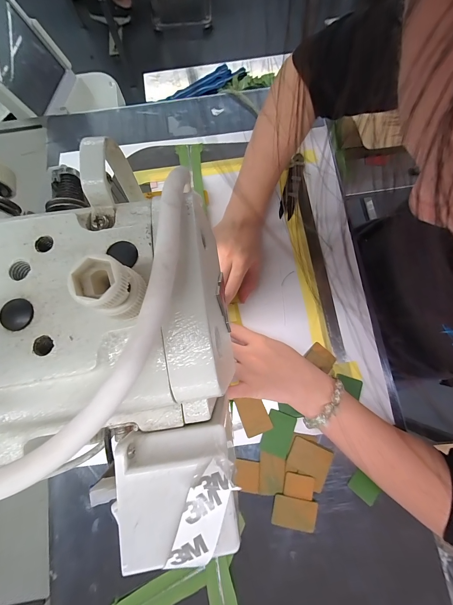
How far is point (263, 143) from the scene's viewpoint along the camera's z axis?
33.9 cm

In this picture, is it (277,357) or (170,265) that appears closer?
(170,265)

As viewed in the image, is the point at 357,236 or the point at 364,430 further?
the point at 357,236

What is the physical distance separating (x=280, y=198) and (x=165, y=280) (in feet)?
1.17

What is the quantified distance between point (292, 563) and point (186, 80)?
1.14 m

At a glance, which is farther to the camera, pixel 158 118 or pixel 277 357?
pixel 158 118

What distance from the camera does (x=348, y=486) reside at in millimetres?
318

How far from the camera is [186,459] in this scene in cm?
10.0

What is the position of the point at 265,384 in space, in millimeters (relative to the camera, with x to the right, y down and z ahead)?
(44, 93, 291)

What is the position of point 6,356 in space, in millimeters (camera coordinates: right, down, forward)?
(-82, 20, 95)

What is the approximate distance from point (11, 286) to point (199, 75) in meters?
0.98

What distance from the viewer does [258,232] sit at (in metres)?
0.35

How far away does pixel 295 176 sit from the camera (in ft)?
1.29

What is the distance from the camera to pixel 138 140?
1.372 ft

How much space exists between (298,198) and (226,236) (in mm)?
148

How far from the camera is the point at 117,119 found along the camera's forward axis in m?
0.43

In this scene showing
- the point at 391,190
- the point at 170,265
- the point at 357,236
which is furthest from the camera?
the point at 391,190

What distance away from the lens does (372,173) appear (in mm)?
700

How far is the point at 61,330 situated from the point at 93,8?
2.54 m

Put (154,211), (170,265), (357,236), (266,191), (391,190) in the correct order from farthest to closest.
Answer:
(391,190) > (357,236) > (266,191) > (154,211) > (170,265)

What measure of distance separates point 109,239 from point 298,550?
1.328ft

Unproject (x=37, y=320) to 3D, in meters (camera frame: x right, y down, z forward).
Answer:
(-0.073, 0.007, 0.098)

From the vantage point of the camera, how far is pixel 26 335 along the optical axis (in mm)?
97
